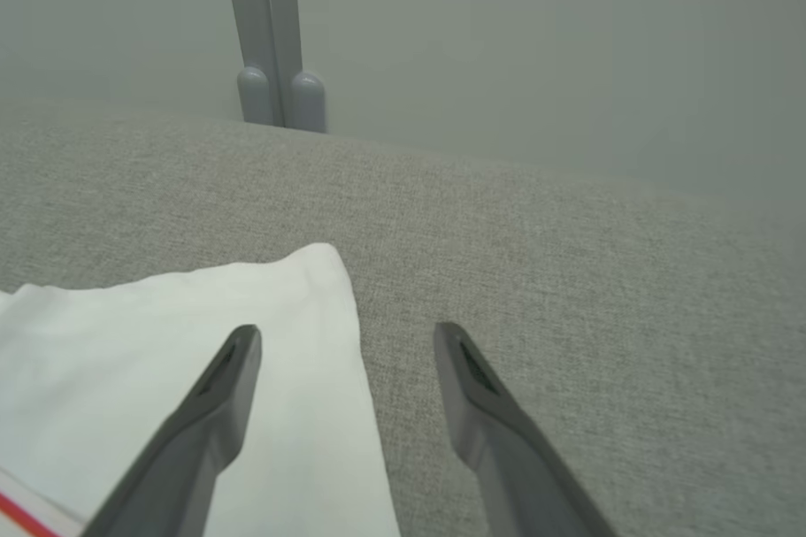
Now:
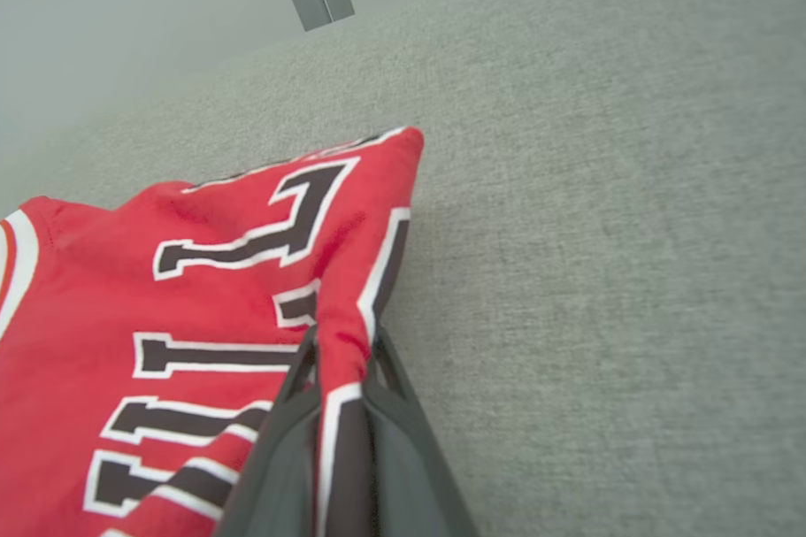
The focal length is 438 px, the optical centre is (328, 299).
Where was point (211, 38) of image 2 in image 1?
[103, 20]
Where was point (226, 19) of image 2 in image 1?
[126, 8]
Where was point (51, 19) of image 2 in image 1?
out of view
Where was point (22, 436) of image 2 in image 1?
out of view
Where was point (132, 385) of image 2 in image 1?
out of view
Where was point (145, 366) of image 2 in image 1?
out of view
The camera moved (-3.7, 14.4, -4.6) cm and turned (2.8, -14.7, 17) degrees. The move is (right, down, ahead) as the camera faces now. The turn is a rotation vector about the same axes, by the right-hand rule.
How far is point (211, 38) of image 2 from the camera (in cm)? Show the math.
Same point in image 1: (103, 20)
Lens distortion: small
Corrected for the turn = (103, 20) rotated by (-2.8, 14.7, -17) degrees = (176, 128)
Shift in y = 128 - 38 = 90 px
Pixels from centre = 128 - 299 = -171 px
Depth = (focal length · move down - pixels from centre · move ahead) / shift = (438 · 14.4 - (-171) · (-4.6)) / 90 = (6307.2 - 786.6) / 90 = 5520.6 / 90 = 61.3 cm
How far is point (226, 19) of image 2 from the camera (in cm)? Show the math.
Same point in image 1: (126, 8)
Lens distortion: small
Corrected for the turn = (126, 8) rotated by (-2.8, 14.7, -17) degrees = (190, 110)
Shift in y = 110 - 19 = 91 px
Pixels from centre = 110 - 299 = -189 px
Depth = (focal length · move down - pixels from centre · move ahead) / shift = (438 · 14.4 - (-189) · (-4.6)) / 91 = (6307.2 - 869.4) / 91 = 5437.8 / 91 = 59.8 cm
